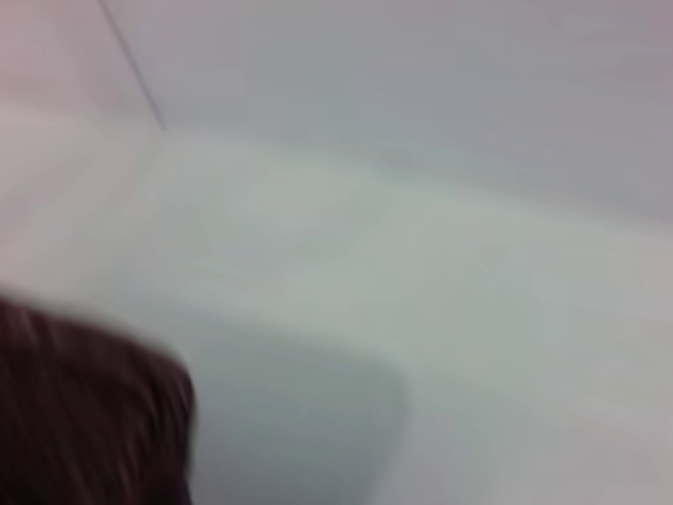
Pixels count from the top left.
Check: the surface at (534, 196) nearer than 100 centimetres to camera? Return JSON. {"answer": true}
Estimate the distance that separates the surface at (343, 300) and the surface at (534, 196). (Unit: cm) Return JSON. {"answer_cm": 12.2}
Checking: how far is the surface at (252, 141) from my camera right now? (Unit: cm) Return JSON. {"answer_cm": 66.6}
